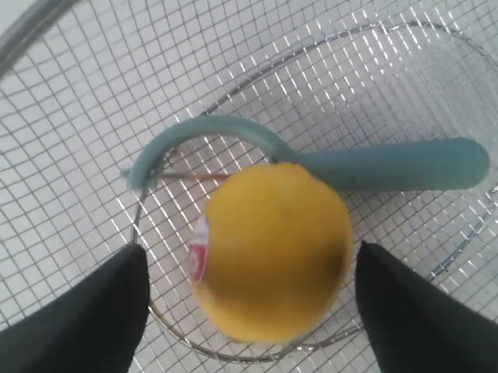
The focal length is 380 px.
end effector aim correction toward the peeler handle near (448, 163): right by 90 mm; up by 12 mm
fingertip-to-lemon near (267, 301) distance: 12 mm
